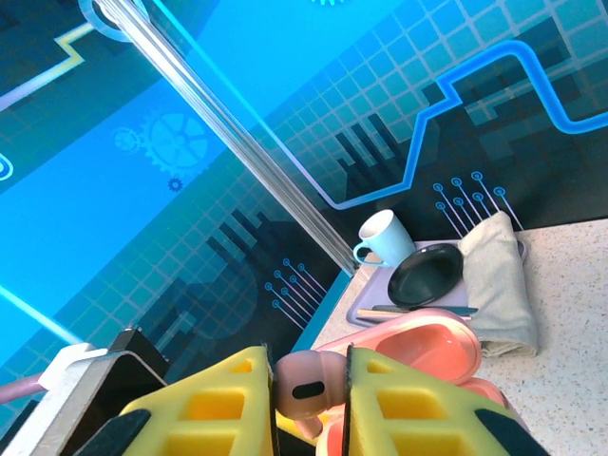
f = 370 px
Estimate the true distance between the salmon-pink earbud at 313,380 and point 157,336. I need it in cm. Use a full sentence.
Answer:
A string stretched from the salmon-pink earbud at 313,380 to point 157,336 would measure 68.9 centimeters.
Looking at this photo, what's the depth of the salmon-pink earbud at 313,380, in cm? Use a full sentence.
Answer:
The distance from the camera to the salmon-pink earbud at 313,380 is 8.2 centimeters.
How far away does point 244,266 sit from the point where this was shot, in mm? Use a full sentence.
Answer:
Relative to the camera, point 244,266 sits at a depth of 813 millimeters.
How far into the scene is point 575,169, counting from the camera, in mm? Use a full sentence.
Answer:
From the lens, point 575,169 is about 502 millimeters away.
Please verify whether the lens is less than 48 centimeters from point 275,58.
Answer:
no
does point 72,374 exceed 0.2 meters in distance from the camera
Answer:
no
